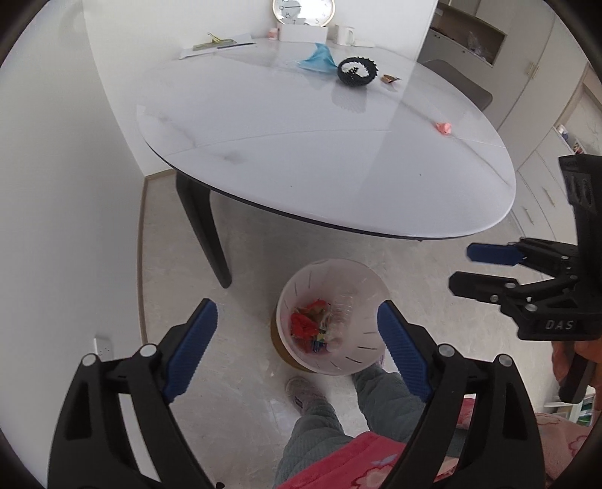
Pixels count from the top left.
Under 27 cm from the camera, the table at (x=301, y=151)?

No

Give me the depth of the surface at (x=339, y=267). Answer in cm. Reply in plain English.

The camera is separated from the surface at (x=339, y=267) by 54.1 cm.

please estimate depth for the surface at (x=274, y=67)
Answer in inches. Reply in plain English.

The surface at (x=274, y=67) is at a depth of 19.8 in.

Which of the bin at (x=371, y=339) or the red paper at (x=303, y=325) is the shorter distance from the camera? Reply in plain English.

Between the bin at (x=371, y=339) and the red paper at (x=303, y=325), the one more in the foreground is the bin.

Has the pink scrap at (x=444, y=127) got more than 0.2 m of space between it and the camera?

Yes

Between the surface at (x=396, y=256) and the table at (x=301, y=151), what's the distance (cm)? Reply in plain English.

The table at (x=301, y=151) lies at a distance from the surface at (x=396, y=256) of about 94.6 cm.

